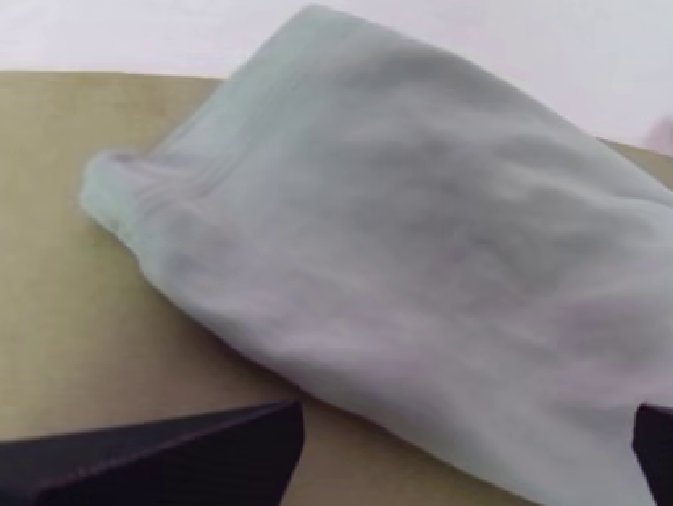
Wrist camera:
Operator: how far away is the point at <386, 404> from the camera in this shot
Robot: 13.2 cm
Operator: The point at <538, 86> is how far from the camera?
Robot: 26.1 cm
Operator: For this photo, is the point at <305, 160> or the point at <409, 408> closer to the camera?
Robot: The point at <409, 408>
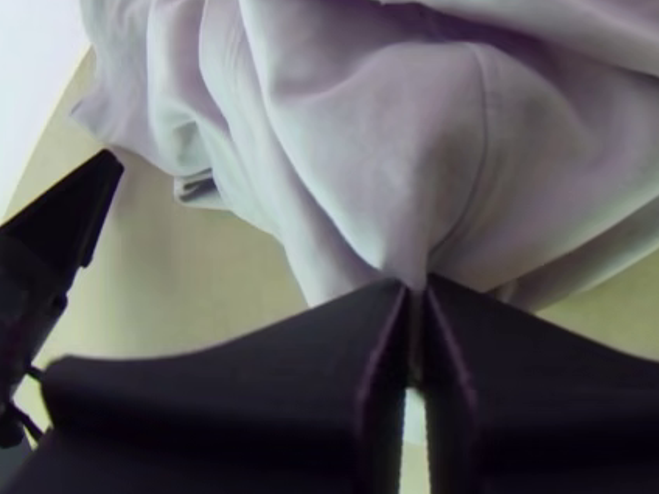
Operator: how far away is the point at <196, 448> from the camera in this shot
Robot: 4.3 cm
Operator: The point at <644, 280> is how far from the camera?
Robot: 16.1 cm
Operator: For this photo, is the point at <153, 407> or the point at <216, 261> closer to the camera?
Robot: The point at <153, 407>
